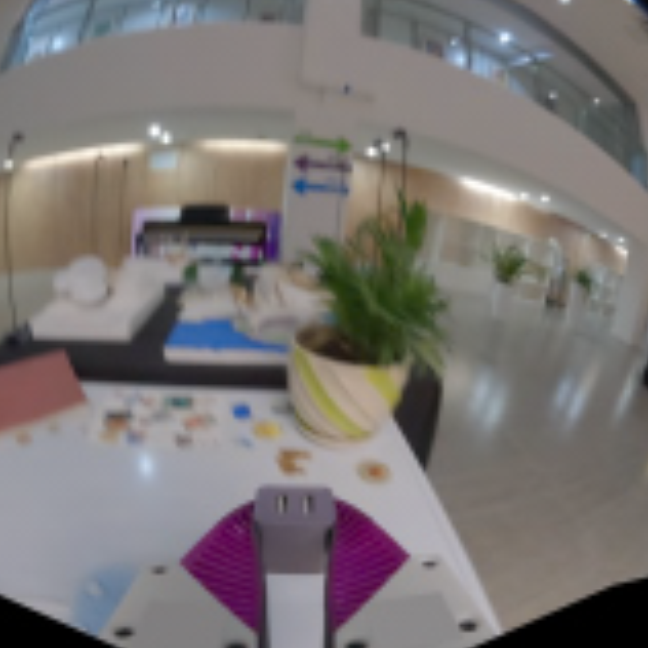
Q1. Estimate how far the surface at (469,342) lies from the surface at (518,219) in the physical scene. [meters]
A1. about 3.49 m

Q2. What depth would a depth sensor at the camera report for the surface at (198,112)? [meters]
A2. about 3.13 m

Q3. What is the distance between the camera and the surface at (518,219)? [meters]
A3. about 5.68 m

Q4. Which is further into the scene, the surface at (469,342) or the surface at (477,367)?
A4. the surface at (469,342)

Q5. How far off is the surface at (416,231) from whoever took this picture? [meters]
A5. about 0.51 m

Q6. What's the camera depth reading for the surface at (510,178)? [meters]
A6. about 4.22 m

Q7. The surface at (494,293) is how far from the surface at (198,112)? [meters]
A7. about 4.53 m

